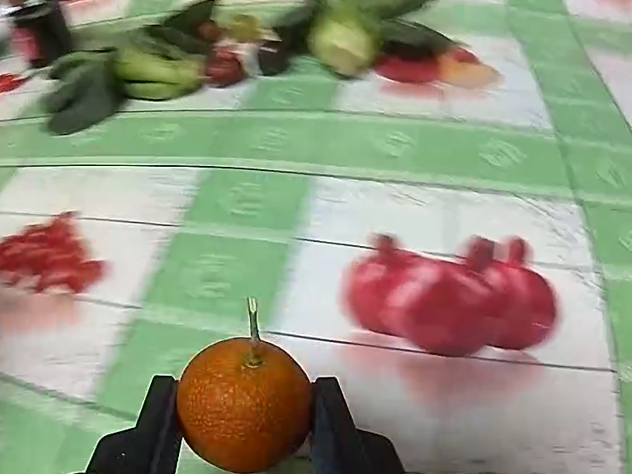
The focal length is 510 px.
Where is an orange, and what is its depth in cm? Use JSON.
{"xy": [243, 394], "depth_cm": 10.0}
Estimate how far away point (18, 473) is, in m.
0.163
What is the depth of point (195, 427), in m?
0.102
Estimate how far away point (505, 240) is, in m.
0.200
